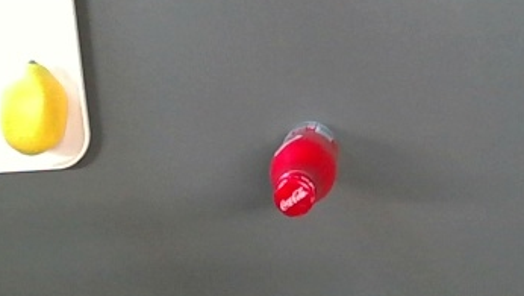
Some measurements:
Q: Trimming the image from the top edge downward, which of the bottle @ (x=305, y=161) or the lemon stays visible longer?
A: the bottle
Q: After rotating the picture a whole turn, is the bottle @ (x=305, y=161) on the right or left of the lemon?
A: right
Q: Scanning the photo from the right edge inward, does the lemon show up later than the bottle @ (x=305, y=161)?
A: yes
